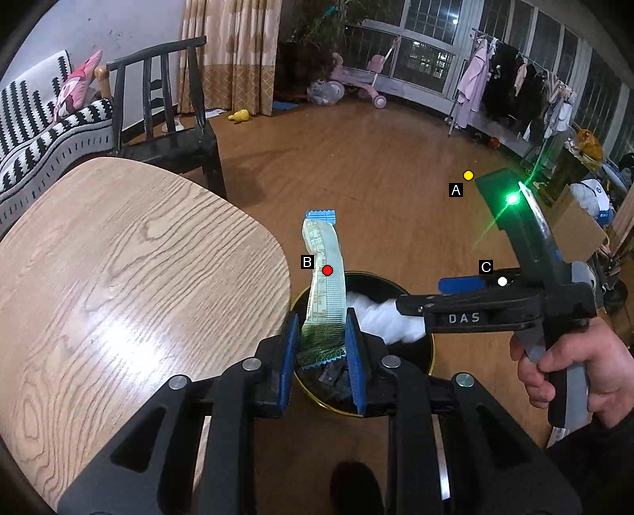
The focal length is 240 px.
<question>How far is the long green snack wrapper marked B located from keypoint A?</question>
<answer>Straight line: 1.692 meters.</answer>
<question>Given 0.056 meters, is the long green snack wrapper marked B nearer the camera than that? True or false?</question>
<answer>false</answer>
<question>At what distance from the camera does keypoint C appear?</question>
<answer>0.170 meters from the camera.</answer>
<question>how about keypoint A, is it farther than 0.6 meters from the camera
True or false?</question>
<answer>true</answer>
